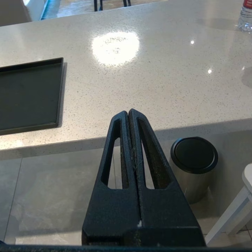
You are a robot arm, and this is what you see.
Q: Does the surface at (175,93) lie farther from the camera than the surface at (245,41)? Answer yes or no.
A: no
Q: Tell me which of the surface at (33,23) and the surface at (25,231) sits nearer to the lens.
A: the surface at (33,23)
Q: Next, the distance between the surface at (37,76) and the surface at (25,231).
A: 89.5 cm
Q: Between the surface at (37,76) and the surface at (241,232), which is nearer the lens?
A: the surface at (37,76)
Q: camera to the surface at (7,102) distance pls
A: 50.7 cm
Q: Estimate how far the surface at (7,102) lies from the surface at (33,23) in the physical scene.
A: 43.8 cm
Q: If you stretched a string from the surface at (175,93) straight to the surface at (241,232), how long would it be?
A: 89.2 cm
